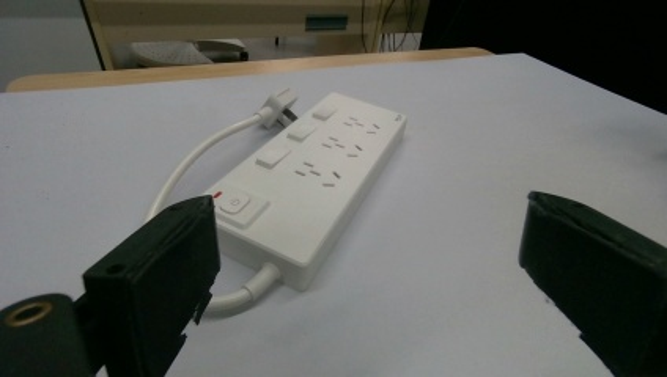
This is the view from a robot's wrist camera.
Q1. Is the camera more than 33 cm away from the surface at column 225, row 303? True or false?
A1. false

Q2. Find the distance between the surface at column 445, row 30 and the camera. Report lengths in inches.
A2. 57 in

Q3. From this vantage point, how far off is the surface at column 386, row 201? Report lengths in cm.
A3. 28 cm

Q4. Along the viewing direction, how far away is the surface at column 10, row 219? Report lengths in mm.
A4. 216 mm

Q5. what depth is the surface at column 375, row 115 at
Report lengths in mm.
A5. 335 mm

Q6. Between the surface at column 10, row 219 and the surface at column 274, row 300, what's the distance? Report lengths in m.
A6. 0.18 m

